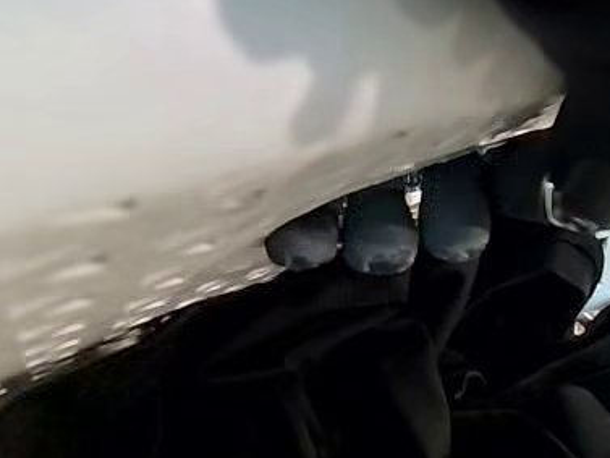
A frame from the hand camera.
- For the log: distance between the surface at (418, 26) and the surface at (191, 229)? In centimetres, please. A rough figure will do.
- 4 centimetres.
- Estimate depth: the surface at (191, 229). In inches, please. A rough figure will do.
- 3 inches.
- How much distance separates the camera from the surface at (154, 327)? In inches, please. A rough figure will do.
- 6 inches.
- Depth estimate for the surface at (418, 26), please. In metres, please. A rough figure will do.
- 0.06 metres.
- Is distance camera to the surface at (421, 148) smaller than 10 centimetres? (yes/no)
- Yes.
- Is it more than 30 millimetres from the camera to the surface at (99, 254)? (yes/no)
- Yes.
